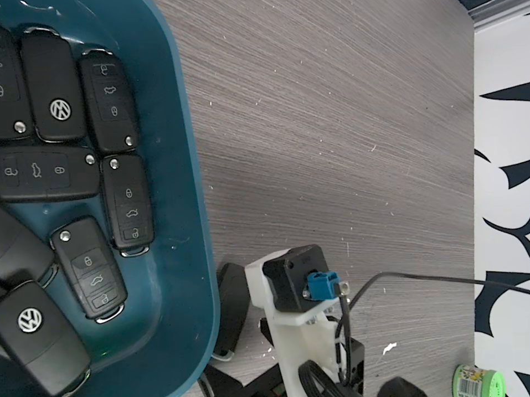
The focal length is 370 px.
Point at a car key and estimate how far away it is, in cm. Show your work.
Position in the image: (86, 261)
Opposite edges: (68, 224), (115, 316)
Size in the image = sqrt((115 - 68)^2 + (316 - 224)^2) = 103 px
Actual size: about 6.5 cm
Distance = focal length * actual size / size in the image = 370 * 6.5 / 103 = 23.3 cm
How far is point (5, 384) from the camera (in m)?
0.22
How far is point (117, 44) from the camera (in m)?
0.26
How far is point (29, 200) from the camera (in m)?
0.22
